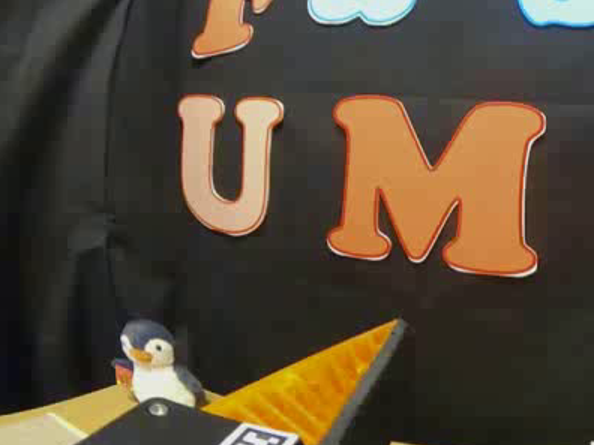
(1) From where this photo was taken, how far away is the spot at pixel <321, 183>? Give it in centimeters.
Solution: About 93.3 centimeters.
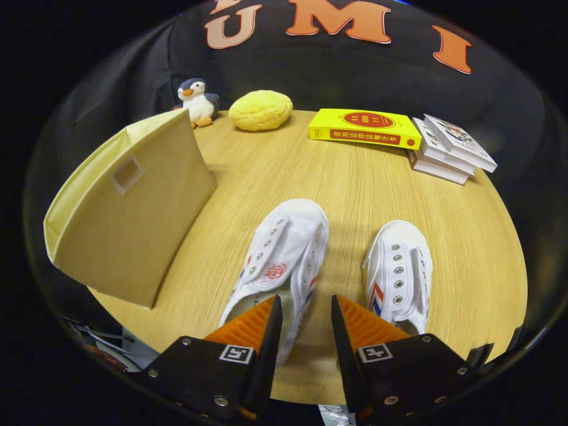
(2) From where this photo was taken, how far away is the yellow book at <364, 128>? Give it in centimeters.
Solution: About 36.0 centimeters.
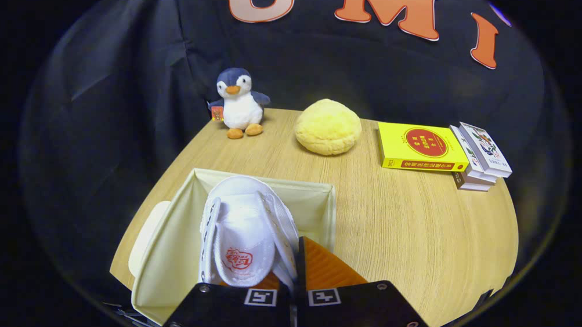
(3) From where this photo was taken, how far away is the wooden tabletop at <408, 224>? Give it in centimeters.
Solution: About 33.0 centimeters.
